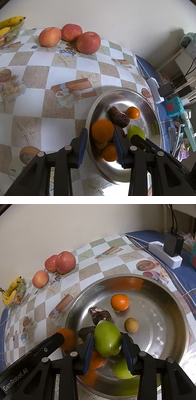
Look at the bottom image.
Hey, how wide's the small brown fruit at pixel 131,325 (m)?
~0.025 m
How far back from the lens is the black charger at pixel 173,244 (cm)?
~15.3 cm
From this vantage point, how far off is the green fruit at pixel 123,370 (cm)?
~11.6 cm
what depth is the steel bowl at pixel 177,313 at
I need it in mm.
~135 mm
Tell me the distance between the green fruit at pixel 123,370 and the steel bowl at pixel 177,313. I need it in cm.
~12.9 cm
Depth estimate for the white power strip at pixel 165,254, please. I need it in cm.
~19.7 cm
